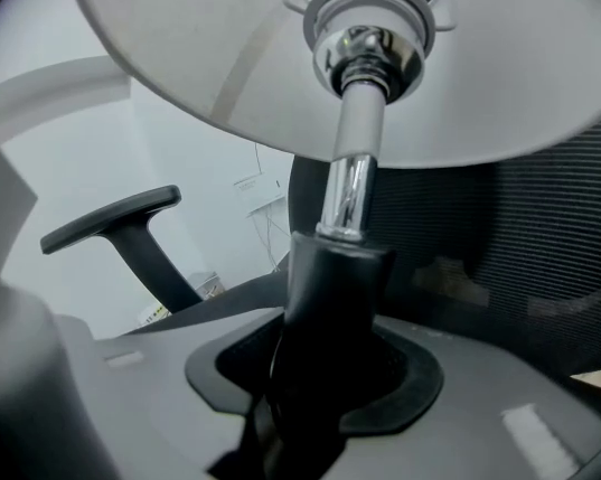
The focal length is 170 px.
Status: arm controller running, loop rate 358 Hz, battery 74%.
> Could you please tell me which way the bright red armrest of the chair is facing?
The armrest is black, not red.
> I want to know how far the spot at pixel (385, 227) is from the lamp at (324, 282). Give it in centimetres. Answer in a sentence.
The direct distance between the spot at pixel (385, 227) and the lamp at (324, 282) works out to 13.0 centimetres.
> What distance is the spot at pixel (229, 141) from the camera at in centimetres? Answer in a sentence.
From the look of it, the spot at pixel (229, 141) is 82.4 centimetres from the camera.
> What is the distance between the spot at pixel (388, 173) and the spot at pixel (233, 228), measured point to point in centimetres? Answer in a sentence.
Going straight from the spot at pixel (388, 173) to the spot at pixel (233, 228) covers 88.5 centimetres.
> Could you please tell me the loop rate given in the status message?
358 Hz
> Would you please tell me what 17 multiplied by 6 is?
102
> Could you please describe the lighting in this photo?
Bright, cool and fairly even.
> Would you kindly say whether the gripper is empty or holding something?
The gripper appears to be holding the stem of a lamp.
